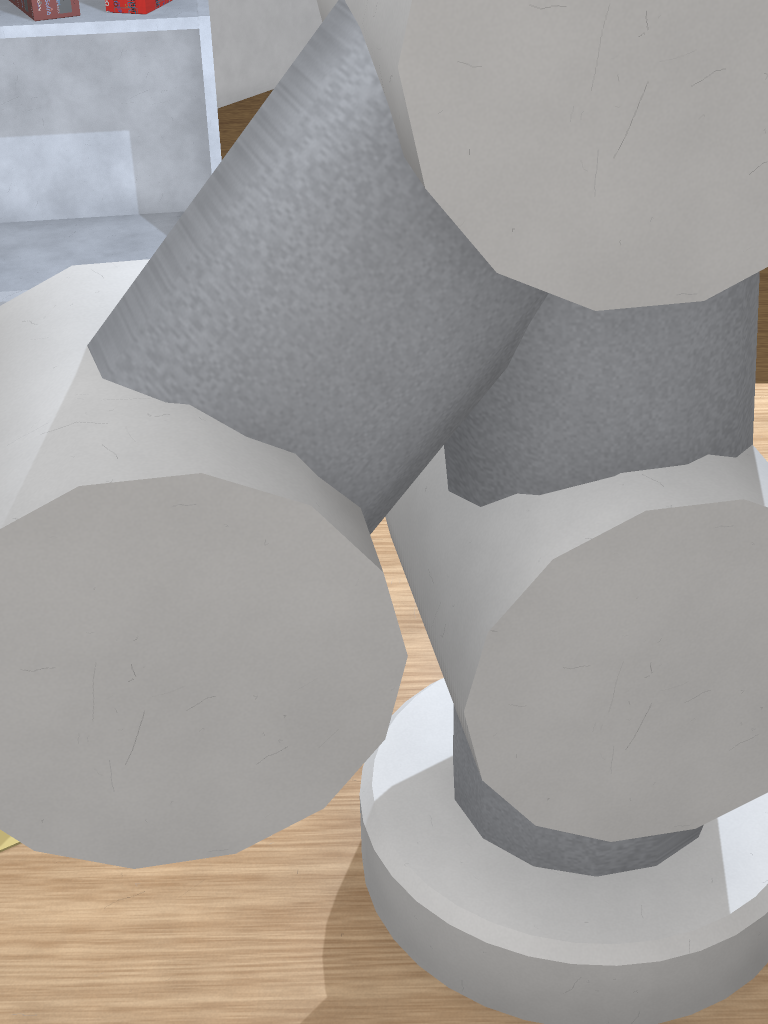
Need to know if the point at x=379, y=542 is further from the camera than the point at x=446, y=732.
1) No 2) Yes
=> 2
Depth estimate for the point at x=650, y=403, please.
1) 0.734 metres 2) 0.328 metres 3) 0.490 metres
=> 2
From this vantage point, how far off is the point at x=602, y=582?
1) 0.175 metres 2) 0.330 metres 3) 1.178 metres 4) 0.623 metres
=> 2
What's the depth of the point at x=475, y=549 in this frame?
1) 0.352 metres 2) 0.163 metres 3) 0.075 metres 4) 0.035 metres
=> 1
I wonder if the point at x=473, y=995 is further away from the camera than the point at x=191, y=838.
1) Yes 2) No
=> 1
